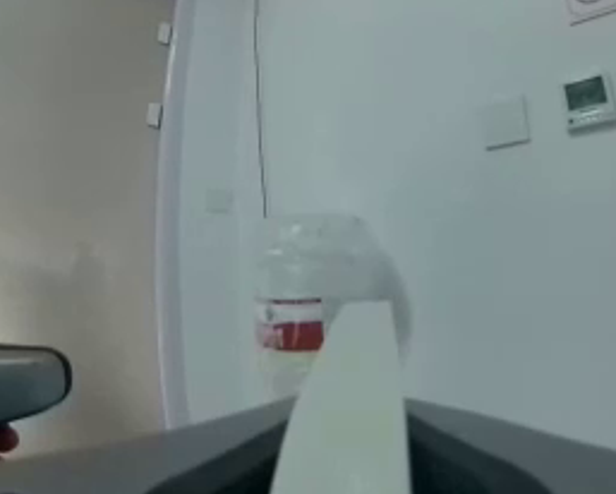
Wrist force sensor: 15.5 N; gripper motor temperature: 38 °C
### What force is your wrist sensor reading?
15.5 N

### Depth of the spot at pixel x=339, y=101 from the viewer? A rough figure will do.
about 0.92 m

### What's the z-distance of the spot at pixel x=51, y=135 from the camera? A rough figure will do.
about 1.01 m

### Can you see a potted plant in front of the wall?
No, there is no potted plant in view.

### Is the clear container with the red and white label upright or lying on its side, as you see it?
Upright

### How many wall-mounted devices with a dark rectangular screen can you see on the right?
There is one.

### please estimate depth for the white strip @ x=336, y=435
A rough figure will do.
about 0.07 m

